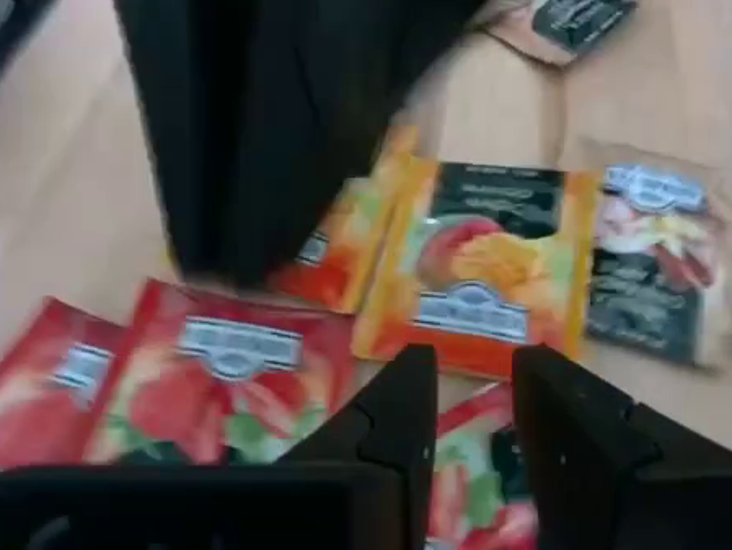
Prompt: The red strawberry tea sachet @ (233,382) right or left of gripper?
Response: Left.

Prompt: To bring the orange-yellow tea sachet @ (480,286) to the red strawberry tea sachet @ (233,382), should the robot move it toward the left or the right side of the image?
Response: Left.

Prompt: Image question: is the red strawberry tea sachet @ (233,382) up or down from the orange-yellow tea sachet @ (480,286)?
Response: Down.

